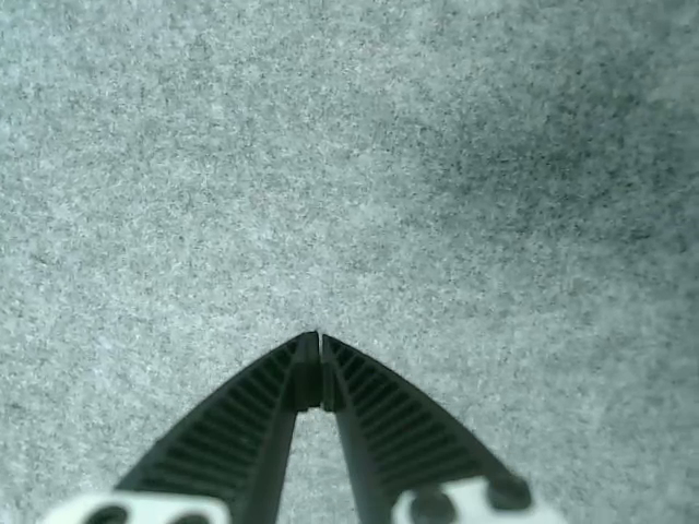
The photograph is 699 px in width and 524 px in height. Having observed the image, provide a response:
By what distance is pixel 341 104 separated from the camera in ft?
0.67

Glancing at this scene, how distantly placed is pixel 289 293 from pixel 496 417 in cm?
10.7

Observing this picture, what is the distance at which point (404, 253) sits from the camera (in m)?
0.21

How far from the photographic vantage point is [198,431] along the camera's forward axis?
9.0 centimetres

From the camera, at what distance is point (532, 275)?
0.20 metres

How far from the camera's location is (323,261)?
0.22m

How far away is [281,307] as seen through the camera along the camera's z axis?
224mm

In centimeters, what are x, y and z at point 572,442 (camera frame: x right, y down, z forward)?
(9.7, 7.8, 21.4)

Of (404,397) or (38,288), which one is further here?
(38,288)

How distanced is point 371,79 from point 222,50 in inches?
2.53

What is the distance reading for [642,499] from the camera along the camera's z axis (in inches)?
8.39

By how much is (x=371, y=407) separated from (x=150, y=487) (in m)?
0.04

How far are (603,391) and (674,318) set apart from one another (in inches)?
1.62

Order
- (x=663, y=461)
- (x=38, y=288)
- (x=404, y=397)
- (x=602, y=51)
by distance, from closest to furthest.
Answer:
(x=404, y=397)
(x=602, y=51)
(x=663, y=461)
(x=38, y=288)

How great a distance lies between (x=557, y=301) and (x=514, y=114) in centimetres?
7.8

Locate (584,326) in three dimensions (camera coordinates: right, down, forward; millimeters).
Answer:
(99, 26, 206)

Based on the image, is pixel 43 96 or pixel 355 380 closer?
pixel 355 380

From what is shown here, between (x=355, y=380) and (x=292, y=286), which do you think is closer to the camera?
(x=355, y=380)

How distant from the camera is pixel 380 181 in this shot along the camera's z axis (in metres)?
0.21

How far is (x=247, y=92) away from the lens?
20.9 cm

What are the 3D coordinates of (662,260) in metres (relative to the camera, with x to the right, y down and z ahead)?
(0.125, -0.001, 0.197)

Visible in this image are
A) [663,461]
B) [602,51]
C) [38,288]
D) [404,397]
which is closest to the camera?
[404,397]

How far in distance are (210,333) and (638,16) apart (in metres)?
0.22
